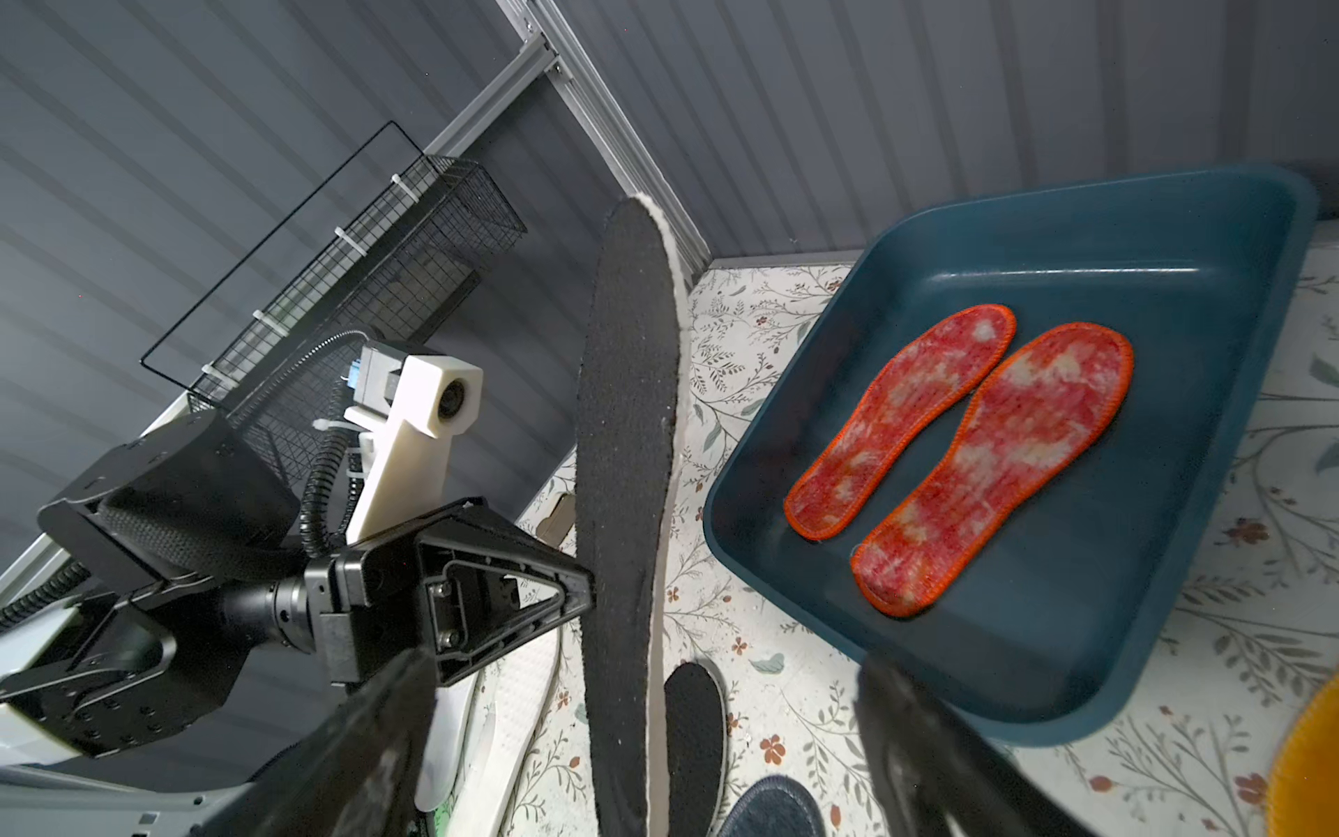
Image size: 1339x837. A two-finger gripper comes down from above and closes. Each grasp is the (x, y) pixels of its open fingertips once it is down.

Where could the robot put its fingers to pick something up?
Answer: [[939, 442], [1063, 504]]

